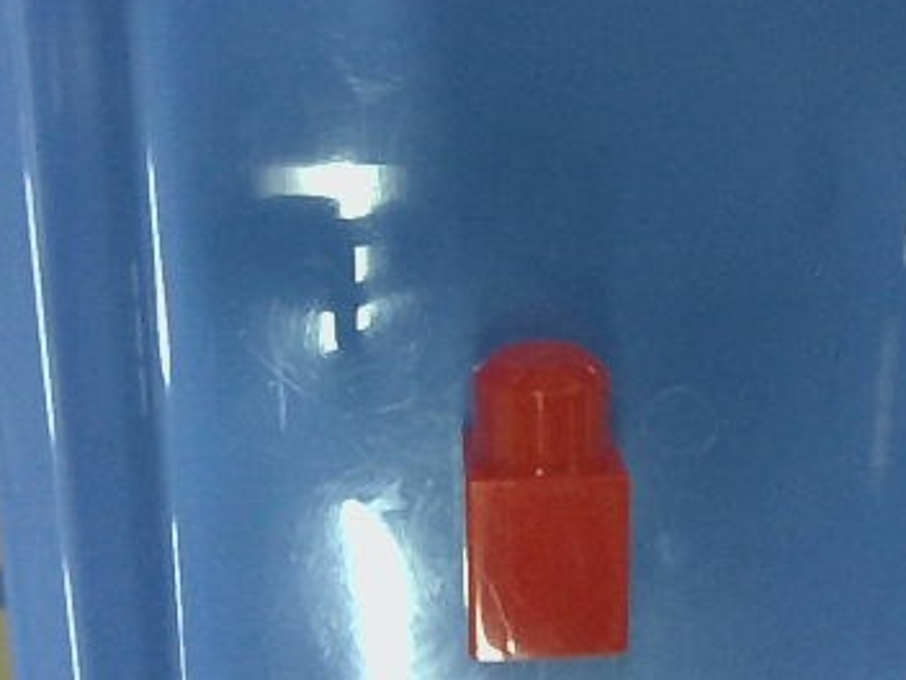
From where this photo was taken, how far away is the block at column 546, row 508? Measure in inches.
8.9 inches.
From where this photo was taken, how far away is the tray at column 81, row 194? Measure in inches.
9.0 inches.
